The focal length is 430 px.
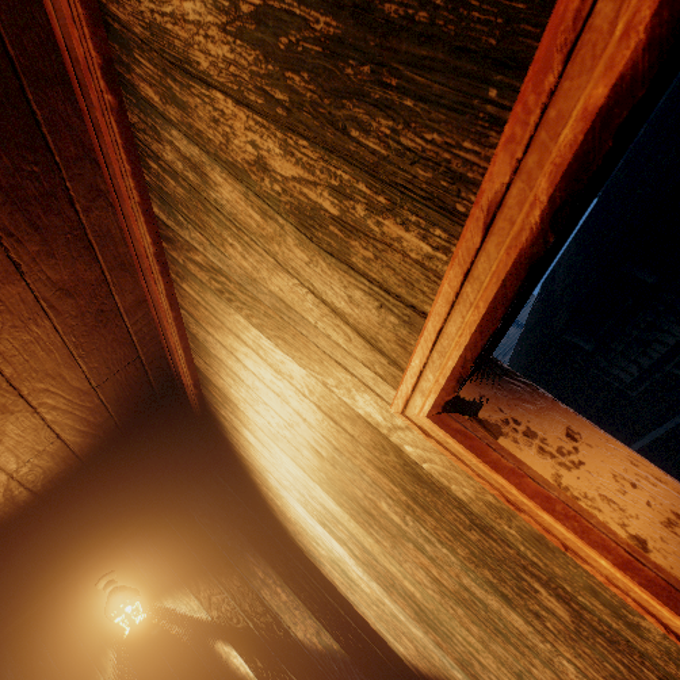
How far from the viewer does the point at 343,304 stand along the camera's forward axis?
4.42 ft

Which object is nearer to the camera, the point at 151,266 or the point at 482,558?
the point at 482,558

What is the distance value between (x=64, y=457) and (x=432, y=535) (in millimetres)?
2389

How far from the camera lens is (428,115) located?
84cm

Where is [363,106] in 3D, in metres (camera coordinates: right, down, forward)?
(0.05, -0.48, 0.92)

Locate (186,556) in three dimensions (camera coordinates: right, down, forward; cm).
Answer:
(-136, 191, 365)

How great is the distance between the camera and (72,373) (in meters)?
2.37

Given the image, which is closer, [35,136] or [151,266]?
[35,136]

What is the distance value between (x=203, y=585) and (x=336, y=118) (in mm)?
3806

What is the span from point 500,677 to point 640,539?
163cm

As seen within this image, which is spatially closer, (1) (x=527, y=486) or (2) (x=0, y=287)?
(1) (x=527, y=486)

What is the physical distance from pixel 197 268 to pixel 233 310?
0.87ft

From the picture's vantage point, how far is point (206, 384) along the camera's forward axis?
9.69ft

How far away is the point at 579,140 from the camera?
2.05ft

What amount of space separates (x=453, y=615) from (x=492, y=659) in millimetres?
254

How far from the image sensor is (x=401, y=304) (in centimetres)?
117

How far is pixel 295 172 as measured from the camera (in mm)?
1170

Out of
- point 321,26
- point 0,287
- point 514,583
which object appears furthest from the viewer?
point 0,287

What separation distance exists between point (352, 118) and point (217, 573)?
3.80 m

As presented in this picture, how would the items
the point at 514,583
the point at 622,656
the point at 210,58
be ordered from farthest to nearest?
the point at 514,583
the point at 622,656
the point at 210,58

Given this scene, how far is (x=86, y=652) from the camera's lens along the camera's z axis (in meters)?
3.14

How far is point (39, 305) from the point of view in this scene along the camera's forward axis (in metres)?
1.99

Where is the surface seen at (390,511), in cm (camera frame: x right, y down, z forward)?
(23, 78, 196)
